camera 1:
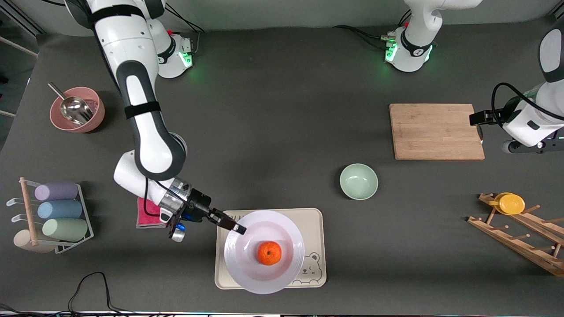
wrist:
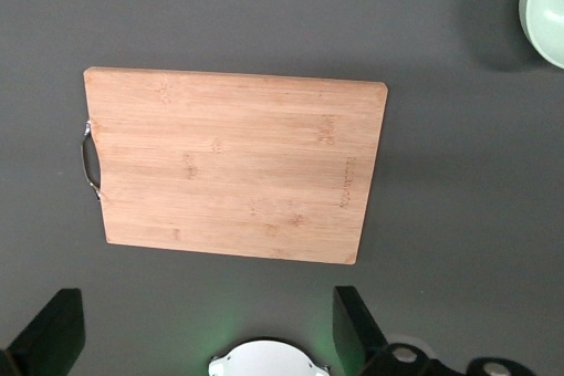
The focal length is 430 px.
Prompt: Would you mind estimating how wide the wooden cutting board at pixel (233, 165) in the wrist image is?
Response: Approximately 32.5 centimeters.

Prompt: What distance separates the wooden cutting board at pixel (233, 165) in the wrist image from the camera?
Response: The depth is 50.4 centimeters.

